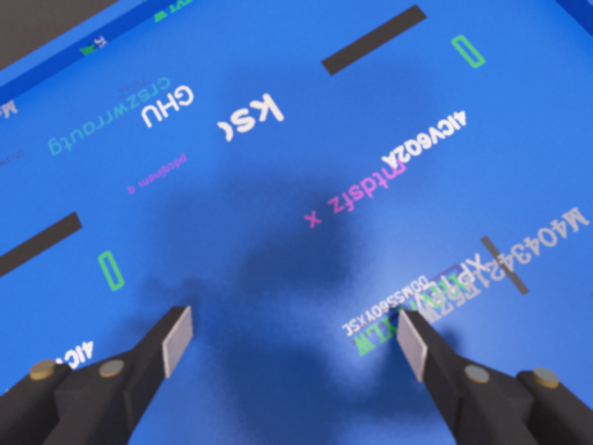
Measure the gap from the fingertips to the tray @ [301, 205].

approx. 4.3 centimeters

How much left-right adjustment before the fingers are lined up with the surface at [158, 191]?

left by 5.6 centimeters

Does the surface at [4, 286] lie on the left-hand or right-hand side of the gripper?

left

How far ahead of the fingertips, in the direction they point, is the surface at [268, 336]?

approx. 0.8 centimeters

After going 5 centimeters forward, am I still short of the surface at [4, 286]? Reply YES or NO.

NO

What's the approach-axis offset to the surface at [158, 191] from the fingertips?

approx. 3.5 centimeters

